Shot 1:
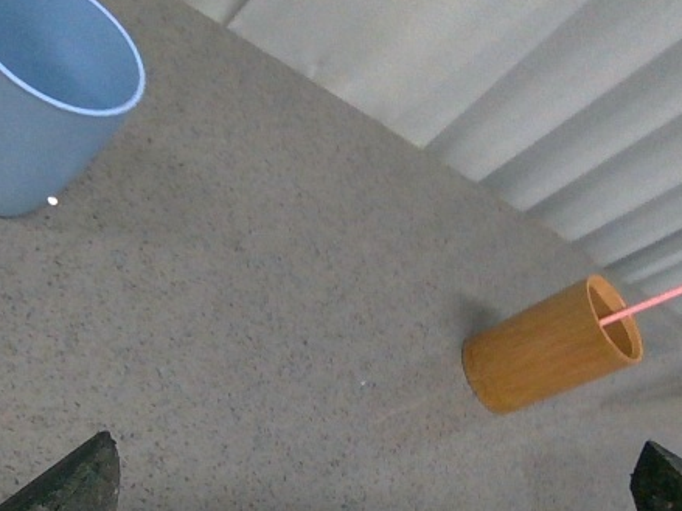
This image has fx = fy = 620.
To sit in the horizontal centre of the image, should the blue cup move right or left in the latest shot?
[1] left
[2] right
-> [2]
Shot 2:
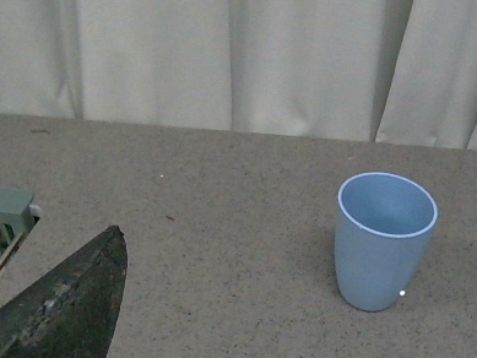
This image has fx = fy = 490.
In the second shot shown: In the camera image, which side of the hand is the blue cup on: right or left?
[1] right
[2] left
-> [1]
